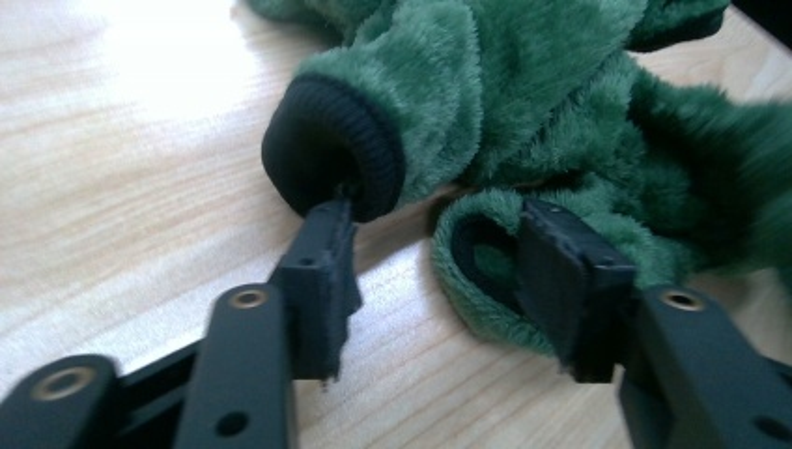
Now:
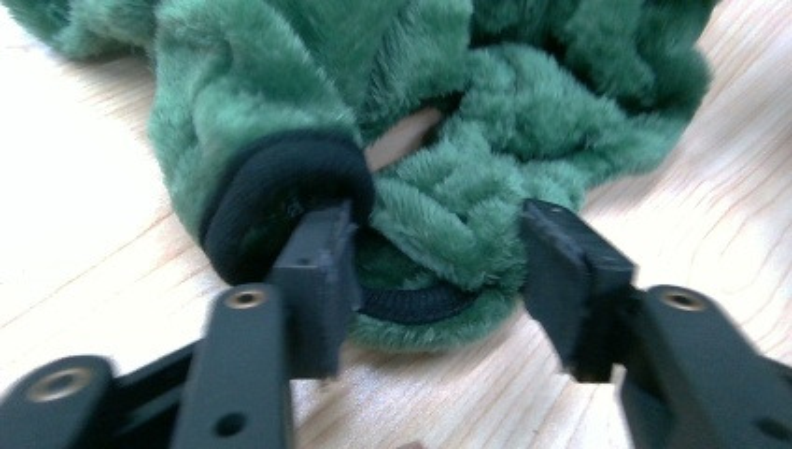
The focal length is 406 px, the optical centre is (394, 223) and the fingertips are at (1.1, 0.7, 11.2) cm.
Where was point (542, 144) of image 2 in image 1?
[662, 220]
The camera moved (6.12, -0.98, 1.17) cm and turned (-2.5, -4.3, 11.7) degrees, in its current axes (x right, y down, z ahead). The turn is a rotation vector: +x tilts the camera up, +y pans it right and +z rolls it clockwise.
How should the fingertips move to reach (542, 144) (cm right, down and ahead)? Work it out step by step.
Same point in image 1: (662, 220)
Lens distortion: small
With the camera's turn undone = (662, 220) rotated by (2.5, 4.3, -11.7) degrees = (701, 141)
Parallax in x = 701 − 542 = 159 px
Pixels from centre = 701 − 394 = 307 px
Depth = (focal length × move right − pixels from centre × move ahead) ÷ parallax = (406 × 6.12 − 307 × 1.17) ÷ 159 = (2484.72 − 359.19) ÷ 159 = 2125.53 ÷ 159 = 13.4 cm
Right of the camera = (x − centre x) × depth ÷ focal length = (542 − 394) × 13.4 ÷ 406 = 4.9 cm
Down from the camera = (y − centre y) × depth ÷ focal length = (144 − 223) × 13.4 ÷ 406 = -2.6 cm
From the fingertips = (right, down, depth) − fingertips = (4.9, -2.6, 13.4) − (1.1, 0.7, 11.2) = (3.8, -3.3, 2.2) cm
Between the fingers? no
